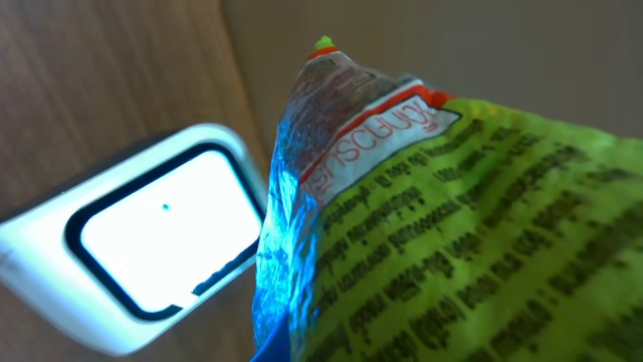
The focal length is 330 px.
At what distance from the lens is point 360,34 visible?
212mm

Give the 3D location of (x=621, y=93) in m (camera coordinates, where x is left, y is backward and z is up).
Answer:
(-0.141, -0.150, 0.040)

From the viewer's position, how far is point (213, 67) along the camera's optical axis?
0.868 feet

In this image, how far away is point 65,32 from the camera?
187 millimetres

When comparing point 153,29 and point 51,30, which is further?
point 153,29

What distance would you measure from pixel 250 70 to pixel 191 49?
0.170 ft

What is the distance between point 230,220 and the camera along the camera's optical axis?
0.593 ft

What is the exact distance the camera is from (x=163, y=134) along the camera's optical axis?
0.769 ft

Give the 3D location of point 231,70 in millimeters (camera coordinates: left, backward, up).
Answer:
(74, -279, 94)

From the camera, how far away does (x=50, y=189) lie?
0.18m

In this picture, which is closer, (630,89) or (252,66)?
(630,89)

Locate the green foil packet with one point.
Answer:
(432, 212)

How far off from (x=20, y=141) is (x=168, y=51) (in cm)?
10.8

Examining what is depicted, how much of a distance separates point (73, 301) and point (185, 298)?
50 millimetres

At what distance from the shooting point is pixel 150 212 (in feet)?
0.51

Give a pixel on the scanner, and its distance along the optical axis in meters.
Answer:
(152, 246), 0.159 meters

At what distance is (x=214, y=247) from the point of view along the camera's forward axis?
0.18m

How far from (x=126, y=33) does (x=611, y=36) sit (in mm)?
268

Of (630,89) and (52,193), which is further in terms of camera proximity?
(52,193)
